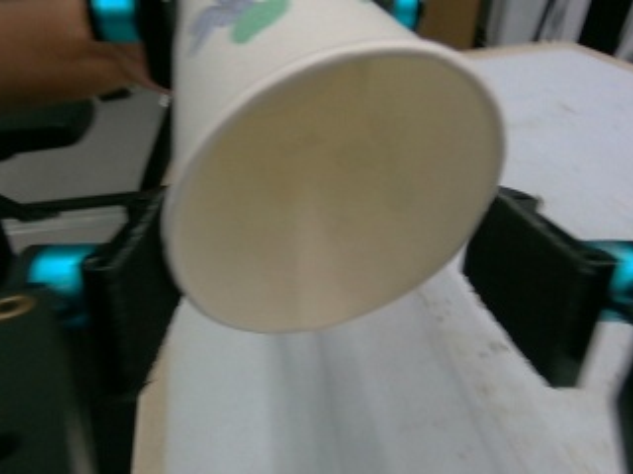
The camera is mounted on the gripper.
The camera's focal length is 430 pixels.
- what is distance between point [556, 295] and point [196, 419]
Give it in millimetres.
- 165 mm
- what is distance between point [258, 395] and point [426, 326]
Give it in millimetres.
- 93 mm
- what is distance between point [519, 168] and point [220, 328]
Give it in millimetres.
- 263 mm
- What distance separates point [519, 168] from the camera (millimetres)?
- Approximately 348 mm.
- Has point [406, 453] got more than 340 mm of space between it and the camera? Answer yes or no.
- no
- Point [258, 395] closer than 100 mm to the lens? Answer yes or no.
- no
